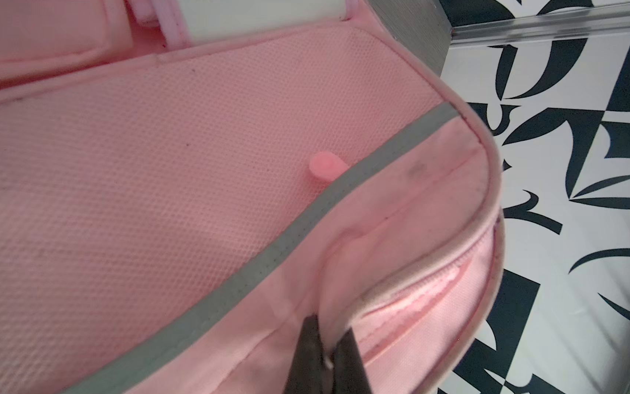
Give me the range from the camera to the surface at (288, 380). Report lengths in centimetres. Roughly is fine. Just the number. 7
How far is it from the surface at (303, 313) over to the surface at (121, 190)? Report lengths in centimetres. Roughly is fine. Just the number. 8
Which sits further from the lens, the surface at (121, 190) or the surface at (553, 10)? surface at (553, 10)
